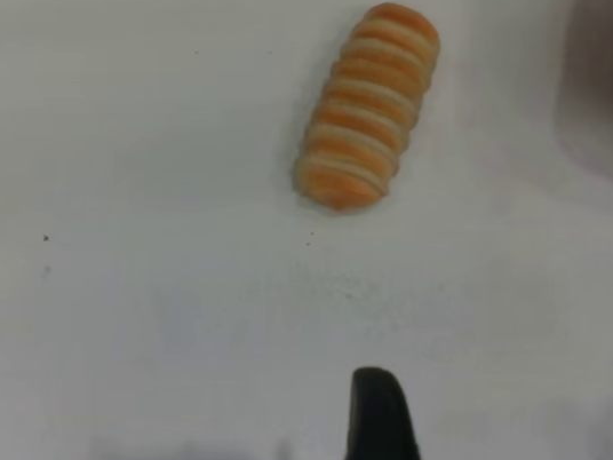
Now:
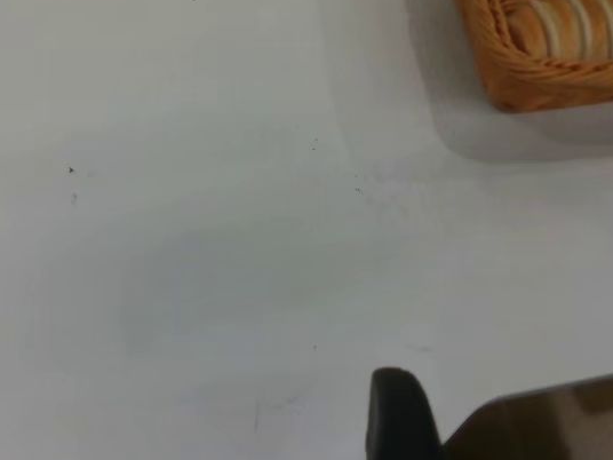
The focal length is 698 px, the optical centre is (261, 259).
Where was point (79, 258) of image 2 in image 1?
[45, 341]
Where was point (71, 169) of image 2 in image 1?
[45, 237]
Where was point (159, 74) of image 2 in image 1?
[151, 137]
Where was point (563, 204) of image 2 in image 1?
[553, 339]
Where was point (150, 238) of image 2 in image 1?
[123, 327]
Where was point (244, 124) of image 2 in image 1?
[236, 207]
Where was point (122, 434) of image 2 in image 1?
out of view
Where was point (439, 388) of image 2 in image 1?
out of view
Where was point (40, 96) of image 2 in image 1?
[18, 146]
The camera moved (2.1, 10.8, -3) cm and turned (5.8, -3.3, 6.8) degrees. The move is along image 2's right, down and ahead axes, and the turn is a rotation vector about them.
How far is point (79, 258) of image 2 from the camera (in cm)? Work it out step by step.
In image 1: (45, 341)
Lens distortion: small
Corrected for the turn = (45, 341) rotated by (-5.8, 3.3, -6.8) degrees = (100, 435)
Disparity in y = 435 - 258 = 177 px
Pixels from centre = 435 - 259 = 176 px
Depth = (focal length · move down - pixels from centre · move ahead) / disparity = (698 · 10.8 - 176 · (-3)) / 177 = (7538.4 - (-528)) / 177 = 8066.4 / 177 = 45.6 cm
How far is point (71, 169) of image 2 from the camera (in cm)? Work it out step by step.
In image 1: (45, 237)
Lens distortion: small
Corrected for the turn = (45, 237) rotated by (-5.8, 3.3, -6.8) degrees = (91, 330)
Disparity in y = 330 - 169 = 161 px
Pixels from centre = 330 - 259 = 71 px
Depth = (focal length · move down - pixels from centre · move ahead) / disparity = (698 · 10.8 - 71 · (-3)) / 161 = (7538.4 - (-213)) / 161 = 7751.4 / 161 = 48.1 cm
